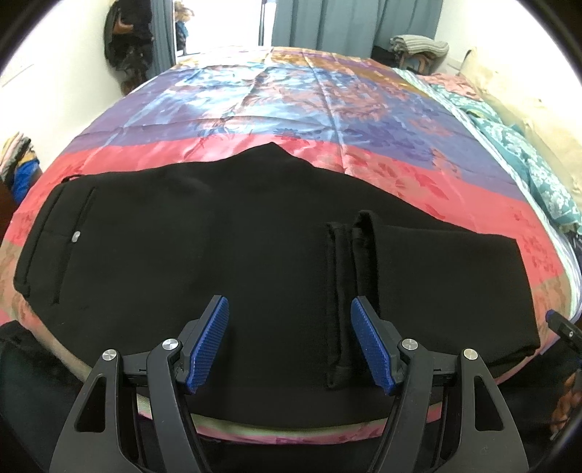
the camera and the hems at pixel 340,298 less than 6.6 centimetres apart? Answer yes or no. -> No
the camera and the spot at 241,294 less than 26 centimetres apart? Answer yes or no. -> Yes
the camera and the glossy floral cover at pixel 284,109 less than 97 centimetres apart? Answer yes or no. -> Yes
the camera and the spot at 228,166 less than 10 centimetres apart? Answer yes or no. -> No
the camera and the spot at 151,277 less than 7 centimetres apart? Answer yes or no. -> No
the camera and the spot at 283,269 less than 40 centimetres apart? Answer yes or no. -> Yes
